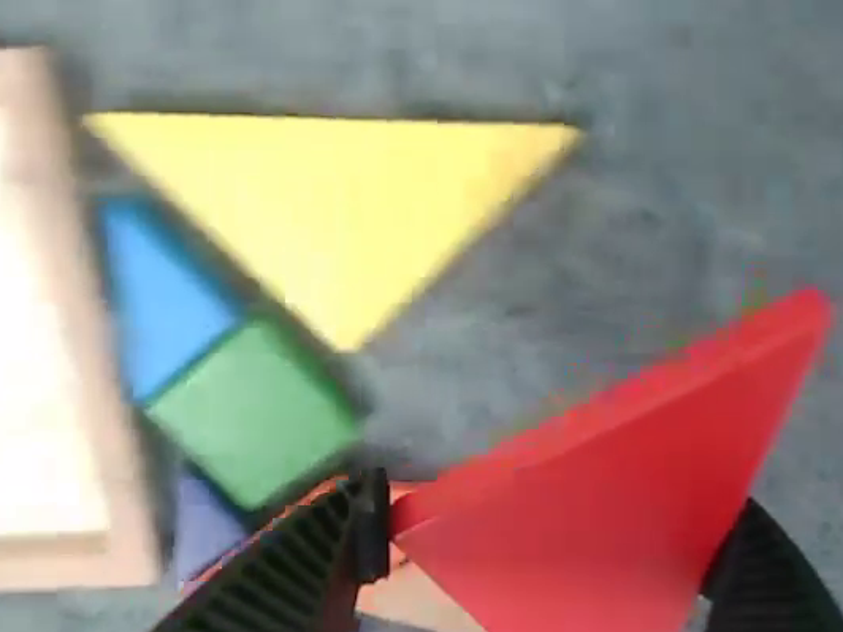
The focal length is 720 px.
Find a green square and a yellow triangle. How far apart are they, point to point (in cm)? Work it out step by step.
Green square: at (255, 414), depth ≈ 16.0 cm
Yellow triangle: at (344, 213), depth ≈ 14.9 cm
Difference across the image ≈ 4.7 cm
Depth difference = 16.0 - 14.9 = 1.1 cm
Distance = √(difference across the image² + depth difference²) = √(4.7² + 1.1²) = 4.8 cm
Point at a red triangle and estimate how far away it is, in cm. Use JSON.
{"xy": [575, 536], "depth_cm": 11.2}
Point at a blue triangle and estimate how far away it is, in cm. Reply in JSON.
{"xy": [171, 308], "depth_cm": 15.1}
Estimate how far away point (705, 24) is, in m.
0.138
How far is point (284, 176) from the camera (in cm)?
14.6
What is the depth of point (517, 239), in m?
0.153
